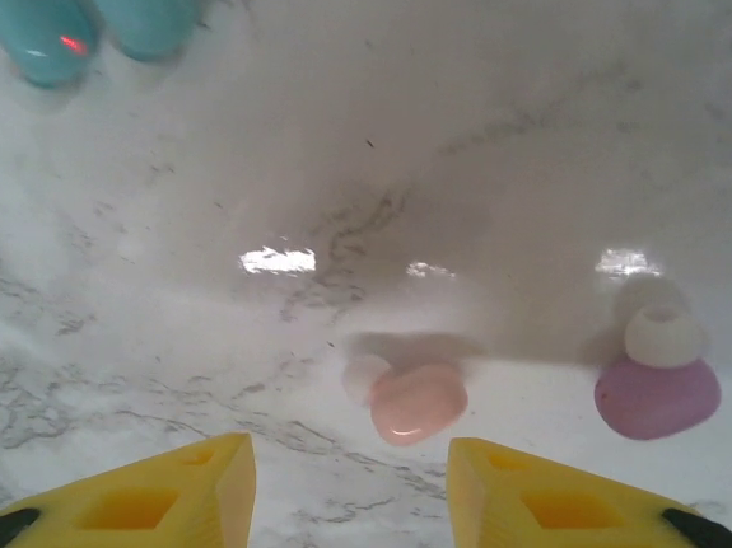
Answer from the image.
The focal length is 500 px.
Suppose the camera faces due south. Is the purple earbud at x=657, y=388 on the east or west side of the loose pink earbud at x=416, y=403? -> west
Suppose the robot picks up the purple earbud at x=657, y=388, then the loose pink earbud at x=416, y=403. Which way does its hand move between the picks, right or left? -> left
